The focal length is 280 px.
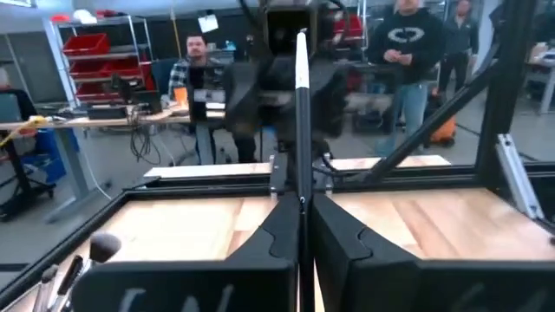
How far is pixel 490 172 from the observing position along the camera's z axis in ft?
1.72

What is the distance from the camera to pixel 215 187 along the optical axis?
581mm

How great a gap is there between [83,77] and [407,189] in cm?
474.0

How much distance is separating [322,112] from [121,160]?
3.48 metres

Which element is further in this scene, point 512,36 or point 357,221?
point 512,36

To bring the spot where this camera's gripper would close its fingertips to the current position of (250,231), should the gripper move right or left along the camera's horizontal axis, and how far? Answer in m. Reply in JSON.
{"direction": "left", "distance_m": 0.058}

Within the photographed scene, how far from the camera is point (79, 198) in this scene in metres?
2.41

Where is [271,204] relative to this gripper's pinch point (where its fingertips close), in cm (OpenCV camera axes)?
(-2.5, 6.6, 41.9)

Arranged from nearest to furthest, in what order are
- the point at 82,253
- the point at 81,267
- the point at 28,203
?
the point at 81,267 < the point at 82,253 < the point at 28,203

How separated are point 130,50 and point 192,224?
446.8 cm

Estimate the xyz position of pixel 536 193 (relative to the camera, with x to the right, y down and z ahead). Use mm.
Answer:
(479, 65, 519)

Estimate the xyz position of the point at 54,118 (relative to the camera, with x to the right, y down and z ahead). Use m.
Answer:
(-1.524, -0.273, 1.878)

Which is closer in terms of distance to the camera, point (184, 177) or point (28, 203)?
point (184, 177)

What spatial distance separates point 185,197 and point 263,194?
0.16m

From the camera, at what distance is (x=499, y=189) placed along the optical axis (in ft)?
1.70

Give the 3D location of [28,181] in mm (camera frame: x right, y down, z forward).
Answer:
(-2130, 194, 2353)

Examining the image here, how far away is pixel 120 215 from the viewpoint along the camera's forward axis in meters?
0.53

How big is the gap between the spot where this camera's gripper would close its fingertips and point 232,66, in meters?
0.16

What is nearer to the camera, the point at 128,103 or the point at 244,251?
the point at 244,251

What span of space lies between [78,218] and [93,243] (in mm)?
2377

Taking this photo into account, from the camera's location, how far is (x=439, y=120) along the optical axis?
1.640 feet

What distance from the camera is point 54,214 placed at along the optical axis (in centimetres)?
218.7

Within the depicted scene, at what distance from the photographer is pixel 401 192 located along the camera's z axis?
0.54 m

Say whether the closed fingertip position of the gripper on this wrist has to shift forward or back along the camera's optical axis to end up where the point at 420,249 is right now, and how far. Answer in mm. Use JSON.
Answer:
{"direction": "forward", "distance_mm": 278}

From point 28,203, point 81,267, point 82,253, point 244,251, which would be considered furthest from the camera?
point 28,203

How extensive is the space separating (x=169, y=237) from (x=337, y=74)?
0.37 meters

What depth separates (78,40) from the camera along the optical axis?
3963mm
